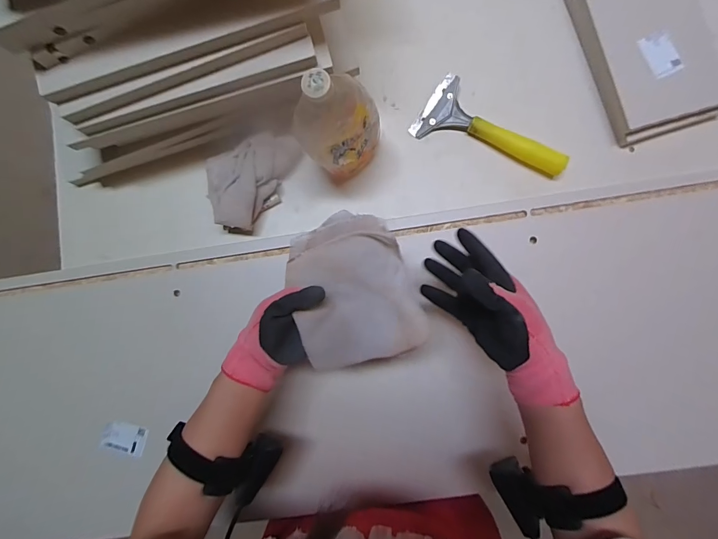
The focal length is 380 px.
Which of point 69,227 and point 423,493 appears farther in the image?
point 69,227

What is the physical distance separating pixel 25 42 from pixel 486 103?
55.9 cm

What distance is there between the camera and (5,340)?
59.1 centimetres

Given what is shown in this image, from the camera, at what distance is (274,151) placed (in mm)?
532

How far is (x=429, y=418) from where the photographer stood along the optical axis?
0.529 metres

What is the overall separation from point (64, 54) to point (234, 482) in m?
0.496

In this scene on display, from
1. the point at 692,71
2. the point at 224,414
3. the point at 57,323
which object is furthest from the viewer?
the point at 57,323

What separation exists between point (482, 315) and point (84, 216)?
594 millimetres

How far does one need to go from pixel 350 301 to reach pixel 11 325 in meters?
0.564

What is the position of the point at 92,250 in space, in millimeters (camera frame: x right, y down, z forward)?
(-412, -29, 583)

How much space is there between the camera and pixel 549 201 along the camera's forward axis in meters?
0.519

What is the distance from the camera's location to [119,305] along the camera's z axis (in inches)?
25.23

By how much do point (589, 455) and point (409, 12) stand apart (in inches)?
23.82

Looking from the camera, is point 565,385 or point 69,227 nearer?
point 565,385

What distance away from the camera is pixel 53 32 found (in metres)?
0.386

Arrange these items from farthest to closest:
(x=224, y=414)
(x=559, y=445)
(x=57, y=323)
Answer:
(x=57, y=323) > (x=224, y=414) > (x=559, y=445)

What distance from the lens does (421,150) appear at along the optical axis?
21.75 inches

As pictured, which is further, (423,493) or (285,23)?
(423,493)

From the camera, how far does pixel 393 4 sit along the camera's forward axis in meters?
0.555

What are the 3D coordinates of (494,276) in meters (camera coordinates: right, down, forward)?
(0.142, 0.008, 0.393)

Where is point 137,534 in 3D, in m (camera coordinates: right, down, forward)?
(-0.204, 0.244, 0.347)

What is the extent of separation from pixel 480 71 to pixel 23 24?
1.802 ft

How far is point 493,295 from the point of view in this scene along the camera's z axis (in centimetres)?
34.7
